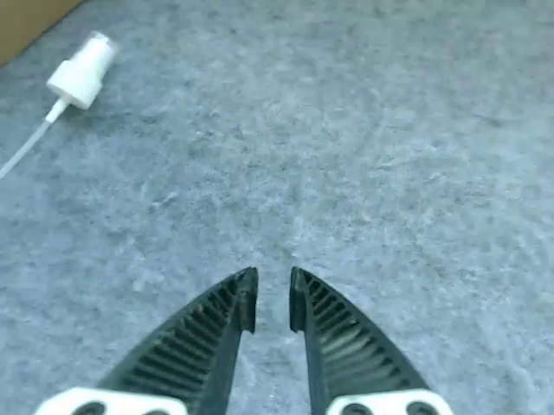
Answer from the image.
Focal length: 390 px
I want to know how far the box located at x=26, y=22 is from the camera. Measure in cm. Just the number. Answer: 21.4
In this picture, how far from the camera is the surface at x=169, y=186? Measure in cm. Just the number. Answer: 21.8
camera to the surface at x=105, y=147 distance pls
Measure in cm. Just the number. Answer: 22.1
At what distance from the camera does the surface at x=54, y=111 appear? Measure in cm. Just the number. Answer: 21.1
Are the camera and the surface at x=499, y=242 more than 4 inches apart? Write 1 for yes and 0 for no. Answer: 1
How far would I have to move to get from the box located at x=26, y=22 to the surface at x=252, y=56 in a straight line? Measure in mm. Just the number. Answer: 125
